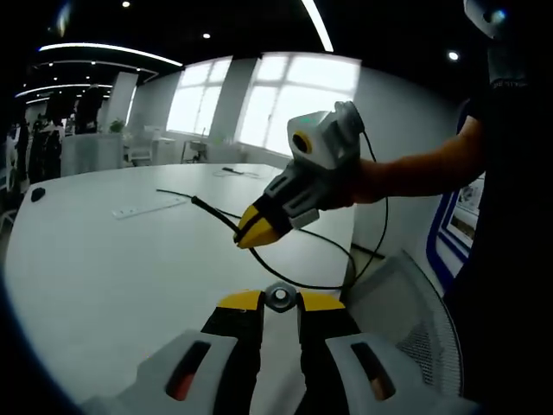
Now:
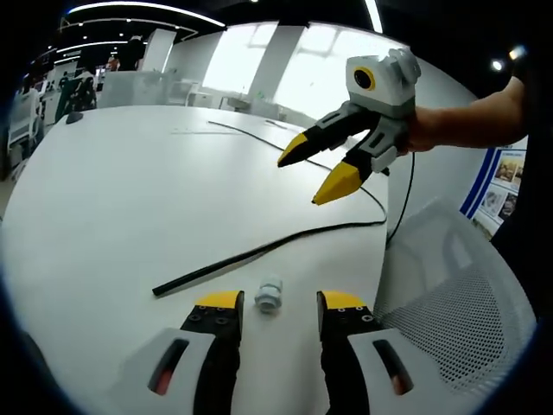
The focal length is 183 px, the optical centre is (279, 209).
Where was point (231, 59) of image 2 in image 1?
[190, 100]
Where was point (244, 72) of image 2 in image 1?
[203, 112]
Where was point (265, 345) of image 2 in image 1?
out of view
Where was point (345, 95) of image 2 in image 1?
hidden
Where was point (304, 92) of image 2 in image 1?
[263, 126]
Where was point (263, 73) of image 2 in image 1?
[222, 112]
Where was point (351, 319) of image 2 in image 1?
on the gripper
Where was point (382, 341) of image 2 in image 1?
on the gripper
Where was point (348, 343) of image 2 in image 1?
on the gripper
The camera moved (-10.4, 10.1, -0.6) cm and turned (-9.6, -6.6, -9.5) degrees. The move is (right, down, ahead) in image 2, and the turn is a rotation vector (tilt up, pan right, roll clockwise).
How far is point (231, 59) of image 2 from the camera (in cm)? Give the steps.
Same point in image 1: (190, 100)
Lens distortion: too large to triangulate
Depth ~ 311.1 cm
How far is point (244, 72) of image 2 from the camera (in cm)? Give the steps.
Same point in image 1: (203, 112)
Lens distortion: too large to triangulate
Depth ~ 303.8 cm
